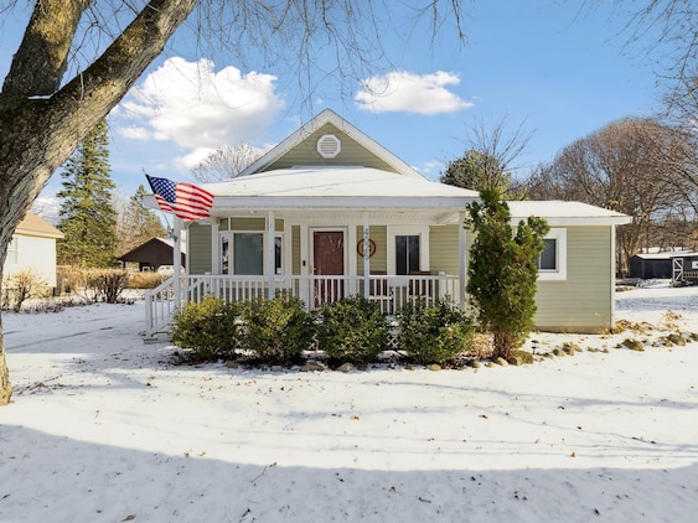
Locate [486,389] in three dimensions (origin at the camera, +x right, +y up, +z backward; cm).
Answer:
(187, -175, -553)

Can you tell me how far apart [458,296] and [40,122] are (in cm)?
781

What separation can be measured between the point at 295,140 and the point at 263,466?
9133 millimetres

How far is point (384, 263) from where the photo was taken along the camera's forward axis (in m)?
10.9

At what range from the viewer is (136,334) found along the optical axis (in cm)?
999

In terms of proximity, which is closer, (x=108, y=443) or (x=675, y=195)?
(x=108, y=443)

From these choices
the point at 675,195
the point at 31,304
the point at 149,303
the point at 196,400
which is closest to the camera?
the point at 196,400

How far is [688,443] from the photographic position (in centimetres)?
392

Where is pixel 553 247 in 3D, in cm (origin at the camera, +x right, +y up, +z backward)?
(507, 35, -1006)

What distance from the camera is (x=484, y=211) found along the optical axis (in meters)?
7.21

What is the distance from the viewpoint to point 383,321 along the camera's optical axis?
22.9 feet

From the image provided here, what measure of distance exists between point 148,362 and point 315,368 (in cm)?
294

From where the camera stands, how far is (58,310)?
48.7 ft

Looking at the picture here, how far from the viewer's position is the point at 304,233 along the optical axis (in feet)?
35.3

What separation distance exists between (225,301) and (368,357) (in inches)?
110

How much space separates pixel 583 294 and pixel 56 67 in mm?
10904

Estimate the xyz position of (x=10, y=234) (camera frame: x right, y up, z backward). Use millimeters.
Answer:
(-3471, 273, -4217)

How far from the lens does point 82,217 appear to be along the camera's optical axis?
103 feet

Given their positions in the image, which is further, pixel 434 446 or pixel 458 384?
pixel 458 384

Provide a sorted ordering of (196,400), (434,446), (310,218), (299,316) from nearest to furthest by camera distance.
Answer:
(434,446), (196,400), (299,316), (310,218)

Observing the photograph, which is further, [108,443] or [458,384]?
[458,384]

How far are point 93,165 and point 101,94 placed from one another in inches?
1334

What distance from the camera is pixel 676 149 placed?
16.9m
